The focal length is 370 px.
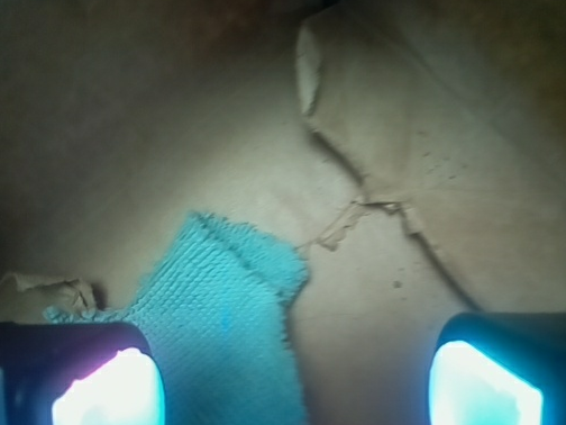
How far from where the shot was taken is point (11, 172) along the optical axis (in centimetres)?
13.0

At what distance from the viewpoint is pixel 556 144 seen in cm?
13.2

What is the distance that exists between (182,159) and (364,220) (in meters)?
0.078

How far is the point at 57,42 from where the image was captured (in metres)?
0.116

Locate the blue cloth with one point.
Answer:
(227, 325)

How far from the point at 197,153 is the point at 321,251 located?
0.065 metres

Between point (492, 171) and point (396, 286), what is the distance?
0.058m

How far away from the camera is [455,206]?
137mm

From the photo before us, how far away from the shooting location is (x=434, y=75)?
0.150m

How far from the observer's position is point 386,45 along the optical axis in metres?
0.154

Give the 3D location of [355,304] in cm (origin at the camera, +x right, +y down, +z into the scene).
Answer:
(2.6, 3.3, 13.1)

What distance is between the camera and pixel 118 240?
146 millimetres

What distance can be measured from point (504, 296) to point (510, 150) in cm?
5.6

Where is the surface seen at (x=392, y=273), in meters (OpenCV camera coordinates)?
(0.040, 0.022, 0.134)

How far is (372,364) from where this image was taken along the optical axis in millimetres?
123
